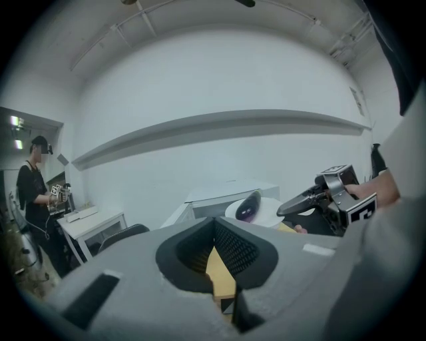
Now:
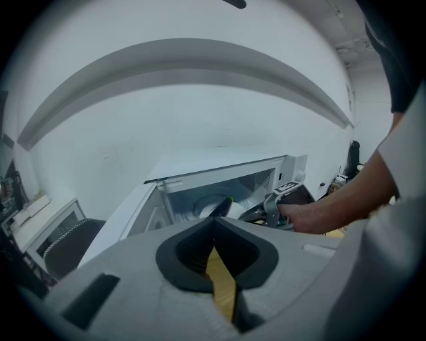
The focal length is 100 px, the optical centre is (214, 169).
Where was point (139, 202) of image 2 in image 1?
[184, 207]
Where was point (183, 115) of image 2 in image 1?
[203, 163]
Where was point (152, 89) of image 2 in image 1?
[183, 147]
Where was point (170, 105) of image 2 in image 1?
[195, 157]
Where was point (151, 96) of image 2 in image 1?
[183, 151]
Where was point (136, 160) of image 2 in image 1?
[174, 191]
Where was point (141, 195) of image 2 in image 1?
[184, 206]
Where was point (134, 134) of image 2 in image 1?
[173, 175]
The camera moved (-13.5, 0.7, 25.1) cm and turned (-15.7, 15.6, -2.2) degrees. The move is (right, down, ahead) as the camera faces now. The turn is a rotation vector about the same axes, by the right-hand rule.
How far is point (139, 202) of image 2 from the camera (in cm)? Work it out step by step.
Match in image 1: (184, 207)
Lens distortion: too large to triangulate
Depth ≈ 9.4 cm
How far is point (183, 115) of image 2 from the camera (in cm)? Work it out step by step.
Match in image 1: (203, 163)
Lens distortion: too large to triangulate
Depth ≈ 47.1 cm
